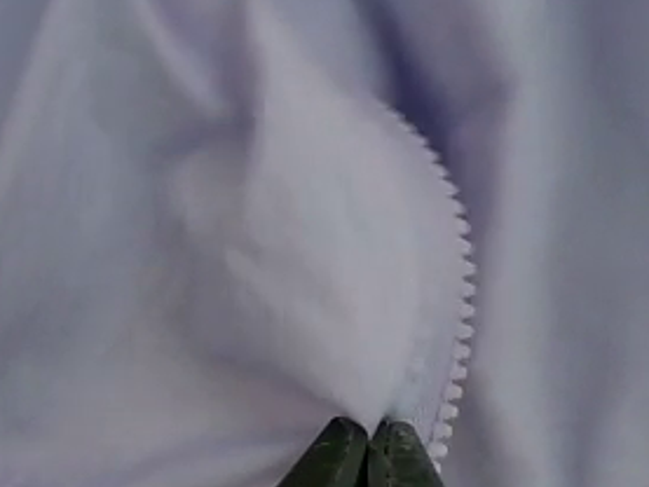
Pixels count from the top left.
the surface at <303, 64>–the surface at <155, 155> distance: 1.1 inches.
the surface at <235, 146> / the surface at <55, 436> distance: 2.3 inches.
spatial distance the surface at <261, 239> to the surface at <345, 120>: 1.0 inches.
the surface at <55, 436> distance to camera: 6.2 inches.
